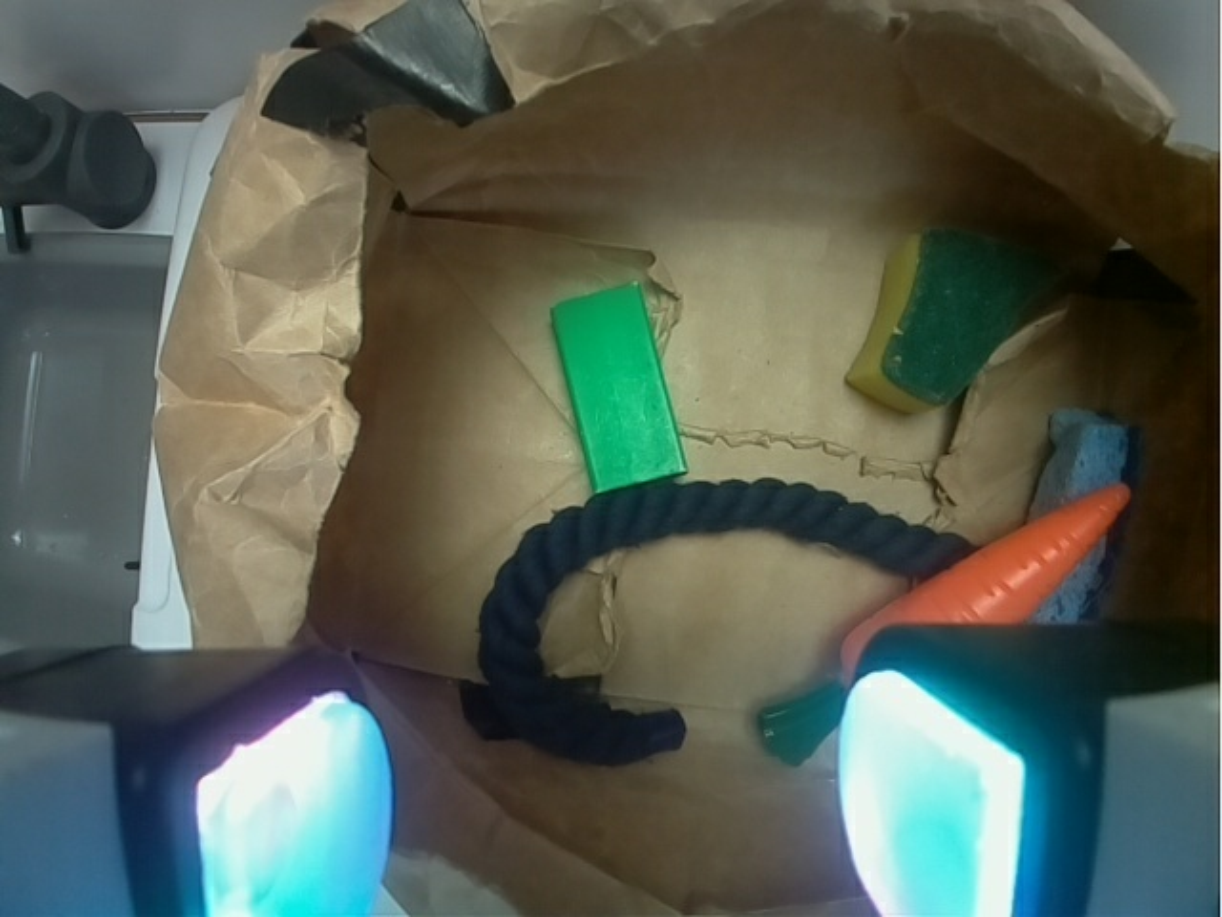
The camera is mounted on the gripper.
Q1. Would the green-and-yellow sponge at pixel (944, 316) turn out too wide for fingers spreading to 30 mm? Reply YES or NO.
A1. YES

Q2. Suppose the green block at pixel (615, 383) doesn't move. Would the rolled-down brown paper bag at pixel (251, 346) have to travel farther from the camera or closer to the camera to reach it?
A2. farther

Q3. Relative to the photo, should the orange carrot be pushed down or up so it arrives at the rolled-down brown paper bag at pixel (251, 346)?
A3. up

